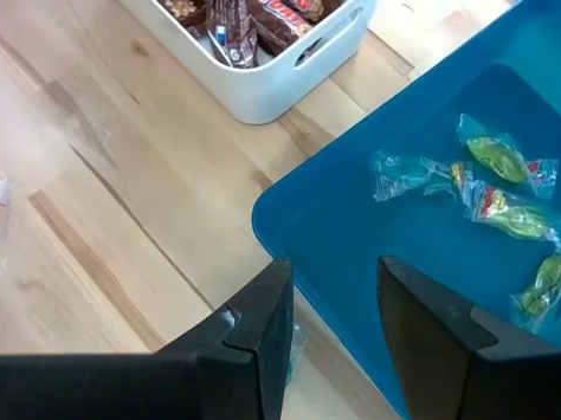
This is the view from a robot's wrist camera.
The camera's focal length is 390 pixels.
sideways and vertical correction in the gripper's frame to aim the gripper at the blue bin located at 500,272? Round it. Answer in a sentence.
To line the gripper up with the blue bin located at 500,272 in its own frame, it should move 12 cm right and 8 cm down.

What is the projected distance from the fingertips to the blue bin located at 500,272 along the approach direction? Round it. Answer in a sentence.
The fingertips would come level with the blue bin located at 500,272 after a forward move of 13 cm.

